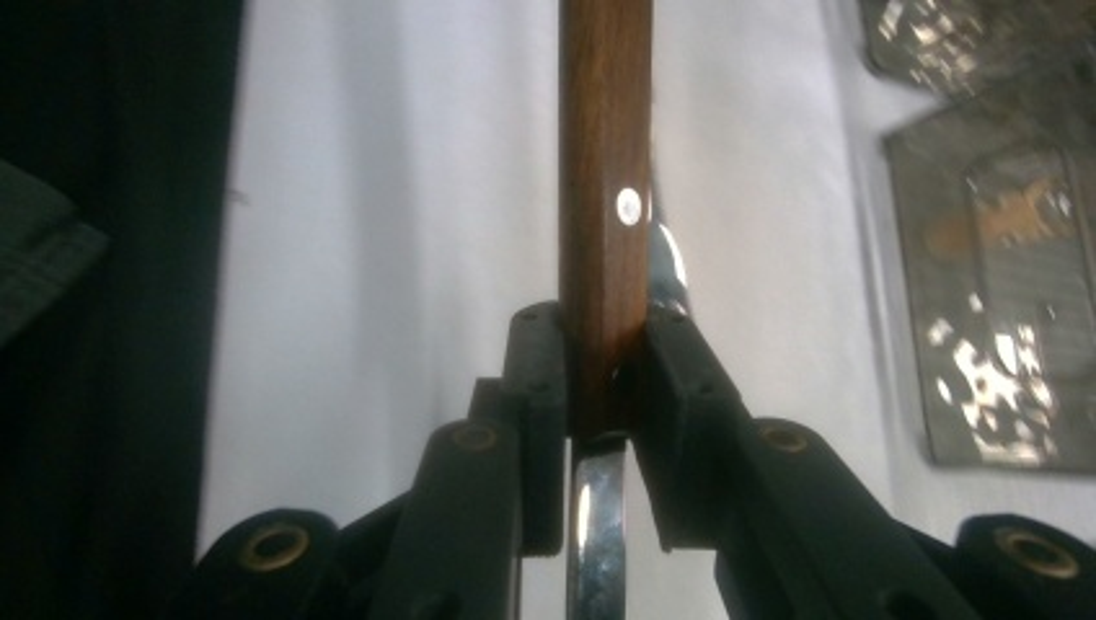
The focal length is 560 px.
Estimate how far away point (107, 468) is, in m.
0.114
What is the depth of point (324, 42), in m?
0.140
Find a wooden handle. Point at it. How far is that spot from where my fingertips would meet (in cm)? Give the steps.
Where the fingertips would meet: pixel (591, 353), depth ≈ 11.2 cm
Wooden handle: pixel (606, 24), depth ≈ 7.8 cm
Forward = object depth - fingertip depth = 7.8 - 11.2 = -3.4 cm
Right of the fingertips ≈ -0.1 cm
Down from the fingertips ≈ -4.9 cm
Distance = √(forward² + right² + down²) = √((-3.4)² + (-0.1)² + (-4.9)²) = 6.0 cm
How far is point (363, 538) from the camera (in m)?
0.063
